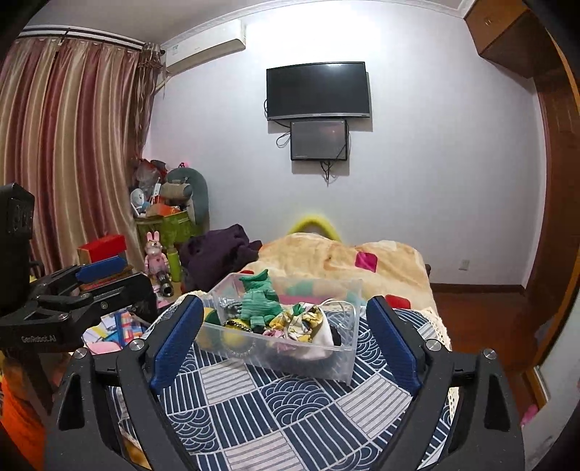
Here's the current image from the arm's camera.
Question: What's the z-distance of pixel [154, 189] from the camera?
Answer: 5.5 ft

Question: From the camera's point of view, is pixel [97, 230] more than 8 ft away? Return a boolean.
Answer: false

Question: For this image, is pixel [319, 98] less than 10 ft away from the camera? Return a boolean.
Answer: true

Question: So how far away from us is pixel [429, 297] in this picture?
Answer: 2.1 ft

Question: What is the Euclidean distance between pixel [125, 190] and pixel [429, 297]?
Answer: 7.2 ft

Question: Pixel [125, 190] is further than pixel [148, 265] by how much?
Answer: 1.6 ft

Question: Does pixel [273, 211] sit beyond the 2.6 ft mark from the camera? Return a boolean.
Answer: true

